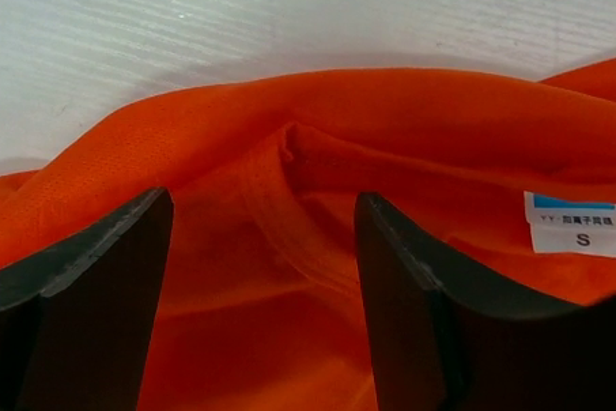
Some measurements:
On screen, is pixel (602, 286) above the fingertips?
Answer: No.
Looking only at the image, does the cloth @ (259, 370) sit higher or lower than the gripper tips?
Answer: In the image, the cloth @ (259, 370) appears lower than the gripper tips.
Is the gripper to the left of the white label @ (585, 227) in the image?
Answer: yes
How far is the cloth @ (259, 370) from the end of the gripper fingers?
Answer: About 6.7 centimetres straight-line.
